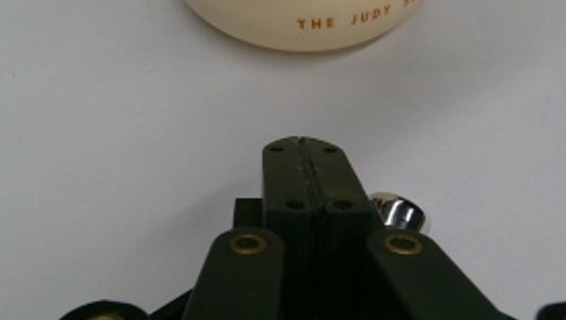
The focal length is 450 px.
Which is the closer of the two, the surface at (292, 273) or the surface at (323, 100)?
The surface at (292, 273), I think.
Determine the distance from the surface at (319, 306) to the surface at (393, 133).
Roughly 8.3 cm.
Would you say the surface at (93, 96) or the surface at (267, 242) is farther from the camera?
The more distant is the surface at (93, 96).
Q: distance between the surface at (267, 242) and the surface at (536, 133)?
About 11.9 cm apart.
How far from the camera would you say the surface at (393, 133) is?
14.9 cm, roughly.
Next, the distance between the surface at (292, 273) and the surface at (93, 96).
Estimated: 10.9 cm.
